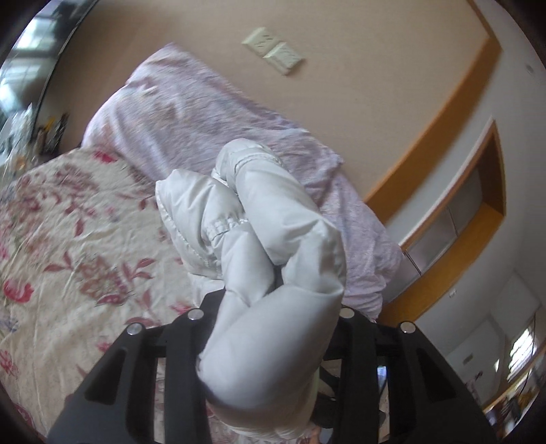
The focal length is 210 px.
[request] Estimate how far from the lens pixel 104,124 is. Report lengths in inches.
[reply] 13.3
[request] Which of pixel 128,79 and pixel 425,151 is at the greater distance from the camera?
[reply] pixel 425,151
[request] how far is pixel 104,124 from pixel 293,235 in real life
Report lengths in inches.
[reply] 21.2
